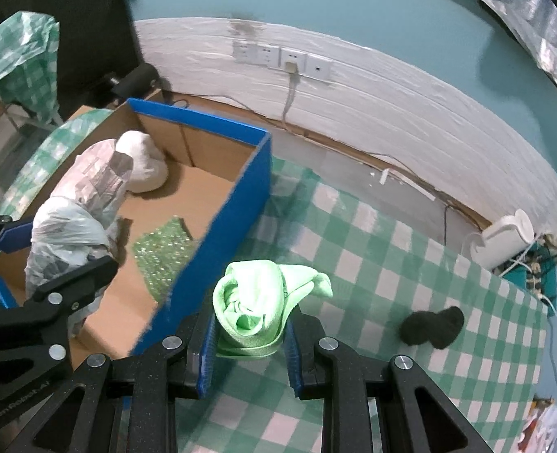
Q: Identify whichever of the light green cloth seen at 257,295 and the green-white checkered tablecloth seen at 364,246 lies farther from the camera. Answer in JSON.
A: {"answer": "green-white checkered tablecloth"}
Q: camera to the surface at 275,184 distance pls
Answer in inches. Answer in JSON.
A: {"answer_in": 13.6}
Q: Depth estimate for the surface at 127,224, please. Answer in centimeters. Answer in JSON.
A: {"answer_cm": 30.9}
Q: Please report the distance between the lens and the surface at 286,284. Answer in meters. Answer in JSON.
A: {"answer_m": 0.110}
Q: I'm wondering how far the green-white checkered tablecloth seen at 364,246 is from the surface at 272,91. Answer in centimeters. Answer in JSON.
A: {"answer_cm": 73.0}
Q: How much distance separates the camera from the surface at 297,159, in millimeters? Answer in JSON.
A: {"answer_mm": 882}
